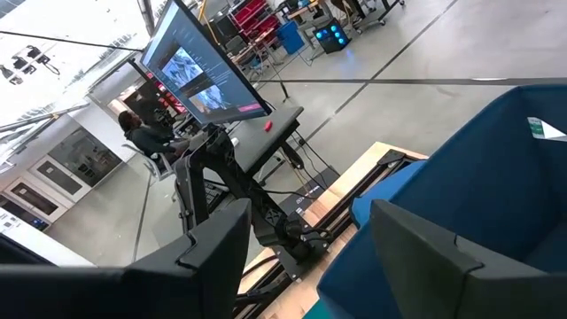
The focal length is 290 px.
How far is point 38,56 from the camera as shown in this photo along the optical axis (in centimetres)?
382.0

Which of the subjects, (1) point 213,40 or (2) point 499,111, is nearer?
(2) point 499,111

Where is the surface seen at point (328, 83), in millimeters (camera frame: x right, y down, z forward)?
(644, -1108, 4161)

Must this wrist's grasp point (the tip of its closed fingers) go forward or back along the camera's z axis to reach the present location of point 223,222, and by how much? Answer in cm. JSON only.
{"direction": "back", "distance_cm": 2.6}

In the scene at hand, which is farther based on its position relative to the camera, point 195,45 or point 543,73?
point 543,73

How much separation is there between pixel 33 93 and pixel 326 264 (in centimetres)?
495.7

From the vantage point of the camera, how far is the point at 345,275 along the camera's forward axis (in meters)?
0.363

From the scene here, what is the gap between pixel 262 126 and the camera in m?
1.298

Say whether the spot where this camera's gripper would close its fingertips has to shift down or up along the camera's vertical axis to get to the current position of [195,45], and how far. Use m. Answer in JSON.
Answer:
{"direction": "up", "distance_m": 0.365}

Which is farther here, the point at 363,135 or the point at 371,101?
the point at 371,101

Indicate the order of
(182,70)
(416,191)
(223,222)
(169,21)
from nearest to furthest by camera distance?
1. (223,222)
2. (416,191)
3. (169,21)
4. (182,70)

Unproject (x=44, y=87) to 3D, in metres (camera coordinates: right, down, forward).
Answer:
(-3.340, -1.031, 4.023)

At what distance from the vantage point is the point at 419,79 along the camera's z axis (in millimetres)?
2837

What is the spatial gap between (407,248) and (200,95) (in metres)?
1.156

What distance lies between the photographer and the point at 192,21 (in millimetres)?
785

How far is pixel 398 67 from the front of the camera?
326.5 cm

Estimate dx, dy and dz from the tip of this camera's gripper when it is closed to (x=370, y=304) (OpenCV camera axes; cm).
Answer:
(10.3, 16.9, 26.7)

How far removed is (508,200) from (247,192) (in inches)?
18.35

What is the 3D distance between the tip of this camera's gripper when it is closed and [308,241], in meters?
0.673

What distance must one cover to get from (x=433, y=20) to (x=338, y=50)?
5.446 ft

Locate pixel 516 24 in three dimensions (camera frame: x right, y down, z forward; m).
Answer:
(2.062, -1.205, 2.539)

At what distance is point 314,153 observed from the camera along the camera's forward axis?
9.614 feet

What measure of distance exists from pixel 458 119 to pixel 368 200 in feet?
6.068

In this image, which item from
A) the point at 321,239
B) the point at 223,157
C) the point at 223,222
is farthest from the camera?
the point at 321,239

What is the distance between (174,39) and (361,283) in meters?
0.895

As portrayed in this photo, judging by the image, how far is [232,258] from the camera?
3.22 inches

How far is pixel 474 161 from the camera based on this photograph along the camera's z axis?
1.317 feet
